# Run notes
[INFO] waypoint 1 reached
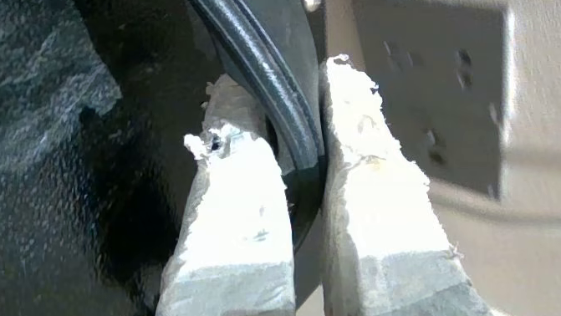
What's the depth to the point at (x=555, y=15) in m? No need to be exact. 0.27 m.
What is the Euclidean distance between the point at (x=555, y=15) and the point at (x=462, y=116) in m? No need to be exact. 0.10 m.
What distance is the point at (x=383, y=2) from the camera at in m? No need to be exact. 0.31 m.
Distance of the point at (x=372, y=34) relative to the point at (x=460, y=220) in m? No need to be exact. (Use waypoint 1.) 0.19 m.
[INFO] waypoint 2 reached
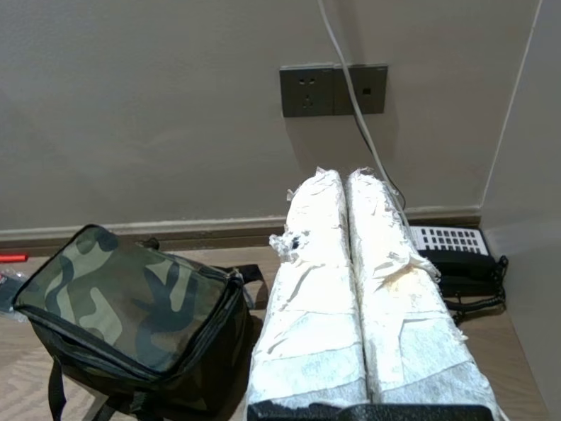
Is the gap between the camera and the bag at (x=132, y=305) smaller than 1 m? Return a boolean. True
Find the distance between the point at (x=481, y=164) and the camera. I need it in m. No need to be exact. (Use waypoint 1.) 0.39 m.
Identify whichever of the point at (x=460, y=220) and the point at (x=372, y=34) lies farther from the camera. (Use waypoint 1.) The point at (x=460, y=220).
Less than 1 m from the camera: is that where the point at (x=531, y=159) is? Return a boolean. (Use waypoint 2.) True
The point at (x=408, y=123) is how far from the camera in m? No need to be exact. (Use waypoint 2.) 0.81 m.
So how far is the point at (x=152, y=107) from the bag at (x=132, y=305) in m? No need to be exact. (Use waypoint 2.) 0.33 m.
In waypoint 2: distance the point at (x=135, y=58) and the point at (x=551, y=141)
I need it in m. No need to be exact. 0.65 m.
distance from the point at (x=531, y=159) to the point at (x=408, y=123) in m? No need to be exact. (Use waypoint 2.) 0.21 m.
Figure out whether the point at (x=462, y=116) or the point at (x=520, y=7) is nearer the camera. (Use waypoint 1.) The point at (x=520, y=7).
